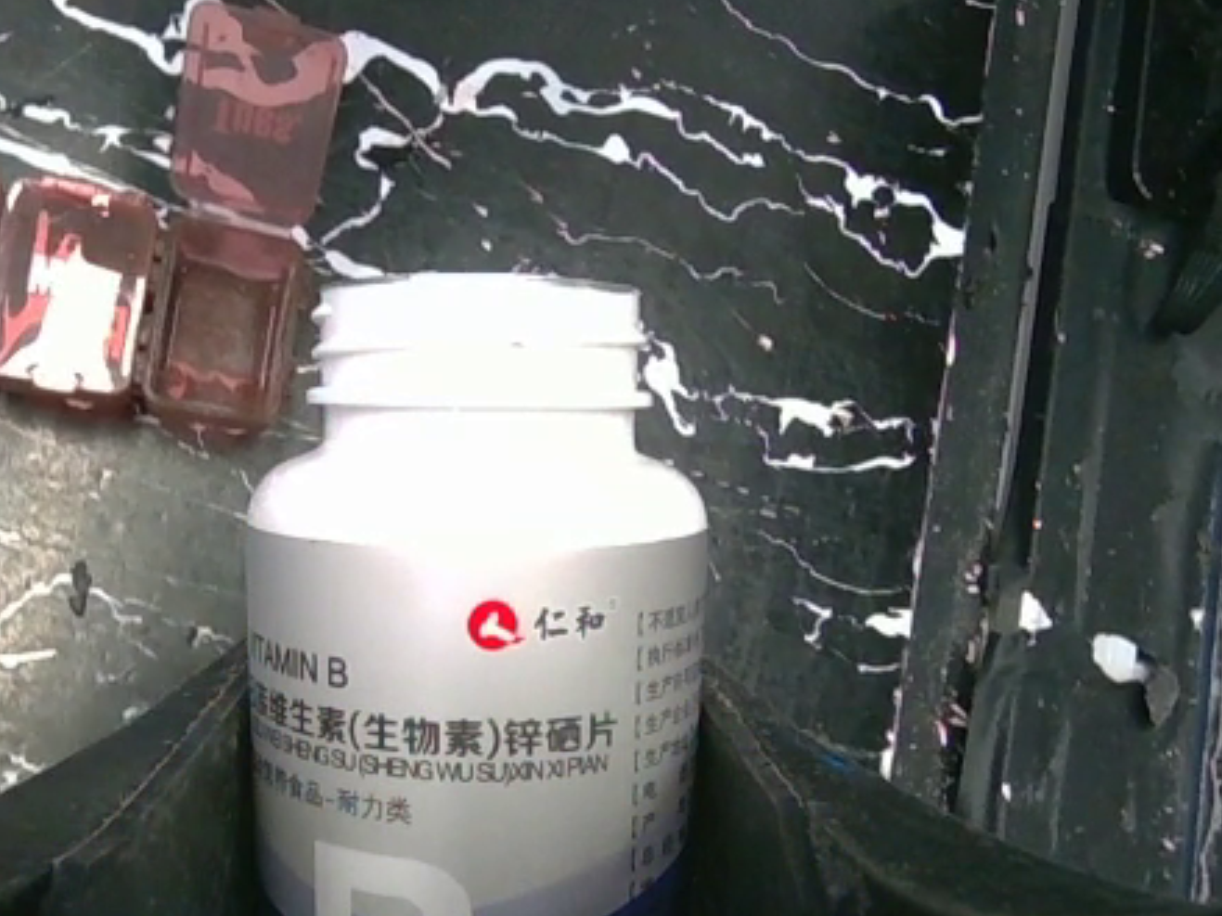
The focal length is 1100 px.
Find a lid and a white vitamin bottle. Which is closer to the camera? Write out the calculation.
Lid: at (254, 112), depth: about 19.9 cm
White vitamin bottle: at (477, 697), depth: about 9.9 cm
Compare the depths: 9.9 < 19.9
Answer: white vitamin bottle
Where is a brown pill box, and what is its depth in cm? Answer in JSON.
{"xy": [65, 279], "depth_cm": 20.2}
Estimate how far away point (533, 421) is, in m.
0.10
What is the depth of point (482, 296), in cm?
10.1
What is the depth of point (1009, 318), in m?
0.30
